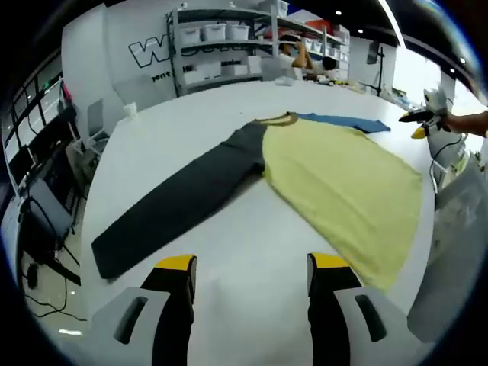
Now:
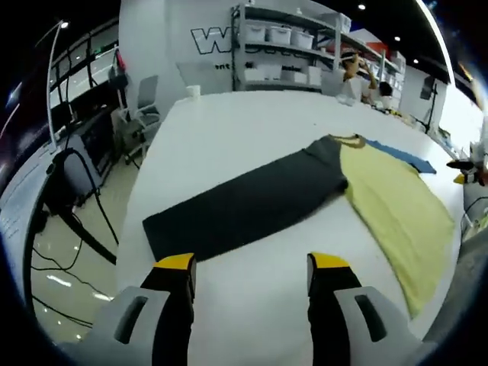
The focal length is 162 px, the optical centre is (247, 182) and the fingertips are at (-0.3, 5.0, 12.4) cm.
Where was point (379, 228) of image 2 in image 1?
[307, 205]
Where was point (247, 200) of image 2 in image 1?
[165, 205]
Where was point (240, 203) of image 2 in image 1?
[160, 210]
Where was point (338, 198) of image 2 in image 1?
[258, 182]
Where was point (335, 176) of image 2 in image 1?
[252, 161]
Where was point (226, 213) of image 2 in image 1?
[150, 221]
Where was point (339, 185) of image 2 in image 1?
[251, 169]
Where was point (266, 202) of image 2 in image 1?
[181, 203]
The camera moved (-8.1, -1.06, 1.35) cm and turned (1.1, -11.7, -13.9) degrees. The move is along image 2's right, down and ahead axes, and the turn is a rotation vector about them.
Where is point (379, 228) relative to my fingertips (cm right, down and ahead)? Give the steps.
In image 1: (307, 205)
Lens distortion: too large to triangulate
Depth by eye ~ 17.4 cm
Right of the camera ~ 19.7 cm
Down from the camera ~ 6.9 cm
Offset = (right, down, depth) - fingertips = (19.7, 6.9, 17.4) - (-0.3, 5.0, 12.4) = (20.0, 1.9, 5.0) cm
Would closing now pinch that exact spot? no
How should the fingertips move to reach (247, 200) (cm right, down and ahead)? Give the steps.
In image 1: (165, 205)
Lens distortion: too large to triangulate
Depth by eye ~ 22.0 cm
Right of the camera = (x - centre x) * depth / focal length = (247 - 247) * 22.0 / 162 = 0.0 cm
Down from the camera = (y - centre y) * depth / focal length = (200 - 182) * 22.0 / 162 = 2.4 cm
Offset = (right, down, depth) - fingertips = (0.0, 2.4, 22.0) - (-0.3, 5.0, 12.4) = (0.3, -2.6, 9.6) cm
Would closing now pinch that exact spot? no
